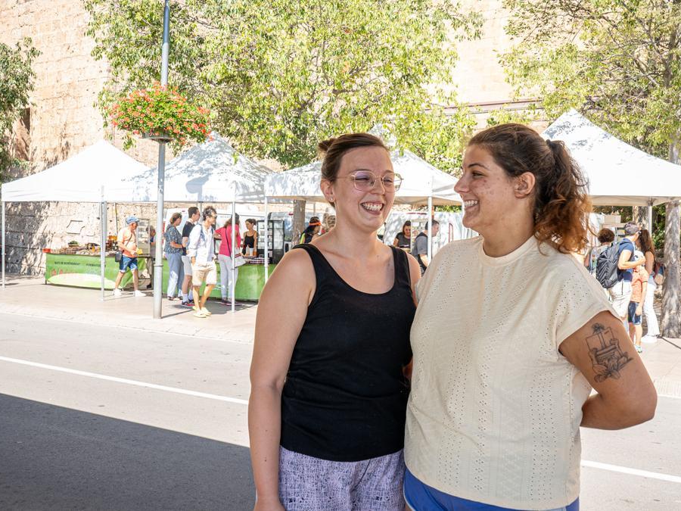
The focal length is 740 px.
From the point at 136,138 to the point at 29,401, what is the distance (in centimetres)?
1617

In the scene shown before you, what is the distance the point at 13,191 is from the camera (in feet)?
53.2

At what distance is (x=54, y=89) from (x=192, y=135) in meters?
12.3

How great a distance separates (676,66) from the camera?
11215 millimetres

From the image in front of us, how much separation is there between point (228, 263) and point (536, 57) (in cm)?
716

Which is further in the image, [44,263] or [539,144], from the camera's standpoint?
[44,263]

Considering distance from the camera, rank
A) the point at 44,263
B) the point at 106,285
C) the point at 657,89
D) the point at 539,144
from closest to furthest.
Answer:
the point at 539,144
the point at 657,89
the point at 106,285
the point at 44,263

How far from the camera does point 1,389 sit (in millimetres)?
7335

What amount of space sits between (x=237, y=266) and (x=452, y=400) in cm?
1300

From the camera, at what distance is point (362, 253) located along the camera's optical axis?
2294mm

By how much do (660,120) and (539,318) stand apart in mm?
10686

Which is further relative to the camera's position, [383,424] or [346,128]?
[346,128]

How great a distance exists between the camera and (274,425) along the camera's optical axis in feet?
6.96

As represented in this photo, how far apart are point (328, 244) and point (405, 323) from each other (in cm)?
34

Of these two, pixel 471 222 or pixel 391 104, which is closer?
pixel 471 222

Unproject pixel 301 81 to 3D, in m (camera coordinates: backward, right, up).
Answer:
(-13.21, -0.69, 3.09)

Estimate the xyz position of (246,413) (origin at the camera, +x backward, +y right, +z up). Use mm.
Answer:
(-6834, -861, -1448)

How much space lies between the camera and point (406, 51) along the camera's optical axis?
43.9ft

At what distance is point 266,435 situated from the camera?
2111 mm

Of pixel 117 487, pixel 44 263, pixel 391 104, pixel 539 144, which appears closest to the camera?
pixel 539 144

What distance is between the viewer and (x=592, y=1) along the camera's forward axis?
11.4 meters

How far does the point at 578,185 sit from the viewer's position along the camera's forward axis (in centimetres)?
202

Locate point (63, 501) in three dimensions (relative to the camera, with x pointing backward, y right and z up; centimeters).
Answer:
(-445, -164, -145)
